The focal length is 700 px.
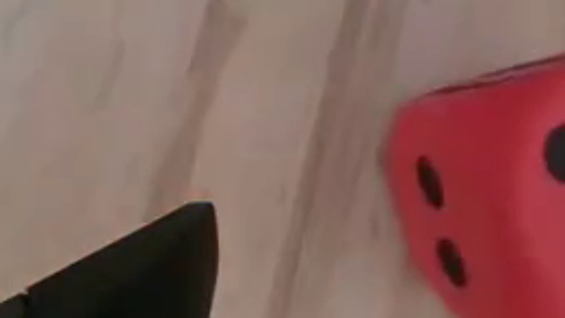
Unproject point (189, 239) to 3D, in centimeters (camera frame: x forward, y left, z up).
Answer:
(9.9, 1.2, -1.1)

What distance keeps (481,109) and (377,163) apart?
0.202 feet

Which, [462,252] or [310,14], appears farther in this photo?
[310,14]

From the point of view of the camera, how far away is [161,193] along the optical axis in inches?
9.31

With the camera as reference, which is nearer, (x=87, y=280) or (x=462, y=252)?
(x=87, y=280)

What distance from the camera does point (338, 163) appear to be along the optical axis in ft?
0.822

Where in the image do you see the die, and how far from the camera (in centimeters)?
(550, 191), 18.3 centimeters

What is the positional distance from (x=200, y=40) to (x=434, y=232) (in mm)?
101

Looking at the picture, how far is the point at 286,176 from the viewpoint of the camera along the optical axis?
246 mm

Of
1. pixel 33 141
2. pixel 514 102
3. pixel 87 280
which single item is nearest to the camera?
pixel 87 280

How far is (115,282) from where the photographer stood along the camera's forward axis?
8.2 cm

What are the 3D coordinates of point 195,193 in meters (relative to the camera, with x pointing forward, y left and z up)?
(0.239, 0.028, -0.011)

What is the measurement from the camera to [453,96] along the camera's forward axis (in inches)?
8.68

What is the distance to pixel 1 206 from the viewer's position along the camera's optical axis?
22.5cm

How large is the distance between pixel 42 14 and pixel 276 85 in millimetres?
77

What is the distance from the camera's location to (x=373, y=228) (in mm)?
254

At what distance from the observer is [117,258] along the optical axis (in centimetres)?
8.9
